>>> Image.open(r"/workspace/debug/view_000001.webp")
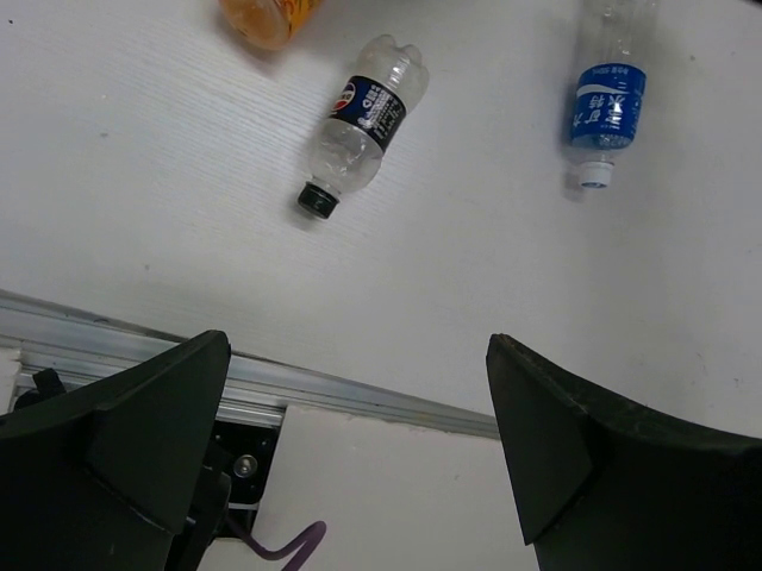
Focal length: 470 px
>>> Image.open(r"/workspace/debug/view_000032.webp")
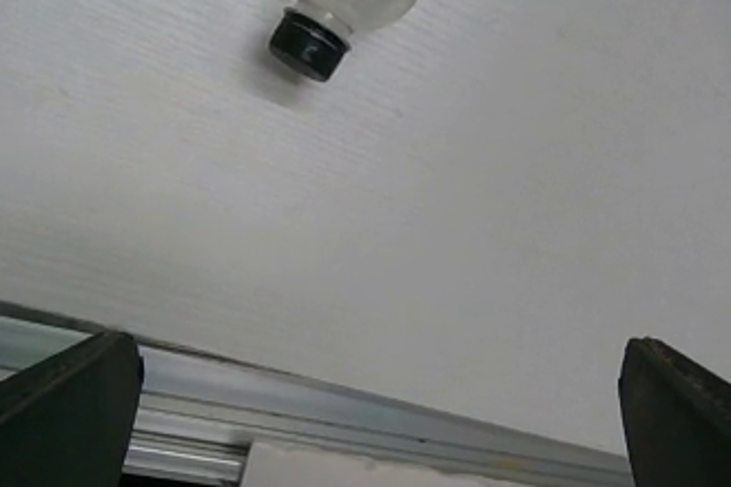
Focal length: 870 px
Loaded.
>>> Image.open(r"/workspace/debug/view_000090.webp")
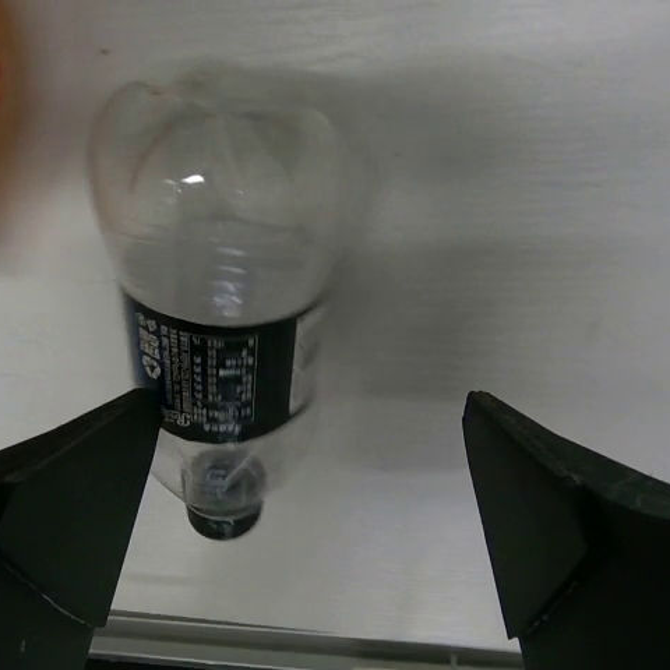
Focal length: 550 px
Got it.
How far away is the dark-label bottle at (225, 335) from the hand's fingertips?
3.3 cm from the fingertips.
